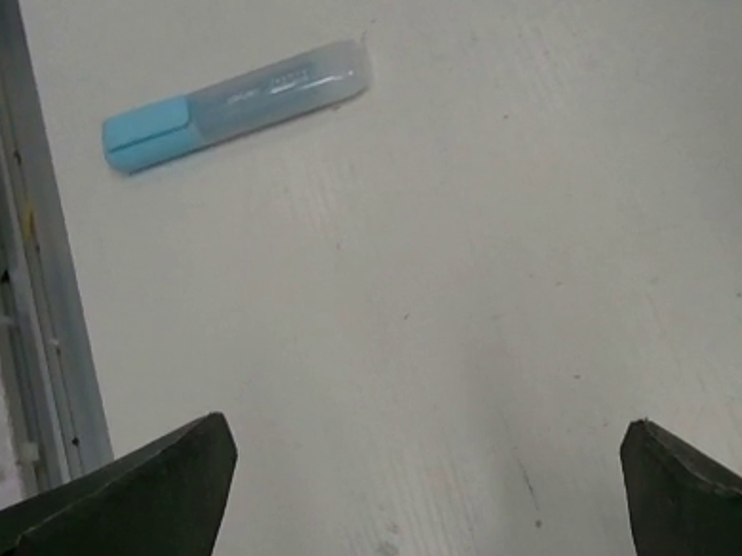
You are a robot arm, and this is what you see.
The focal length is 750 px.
### Compute the real length of the blue highlighter. Measure in cm.
roughly 11.7 centimeters

### Give me the range from the camera to the blue highlighter. Measure in cm.
roughly 30.9 centimeters

